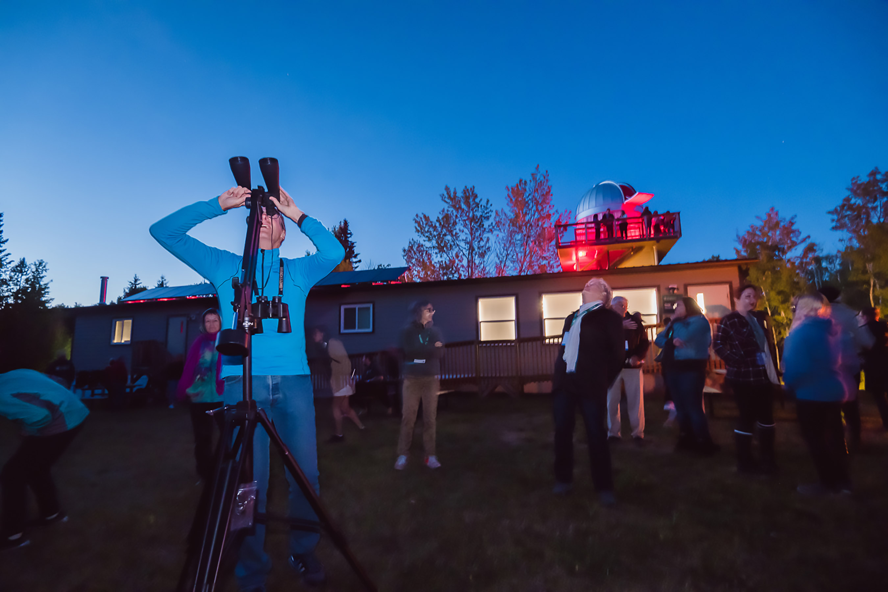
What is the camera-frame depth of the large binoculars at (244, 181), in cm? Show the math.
Edges: (268, 157), (268, 214)
Physical size parallel to the image plane ≈ 27.6 cm
Size in pixels = 214 − 157 = 57 px
Focal length ≈ 450 px
Distance = focal length × physical size ÷ size in pixels = 450 × 27.6 ÷ 57 = 217.9 cm
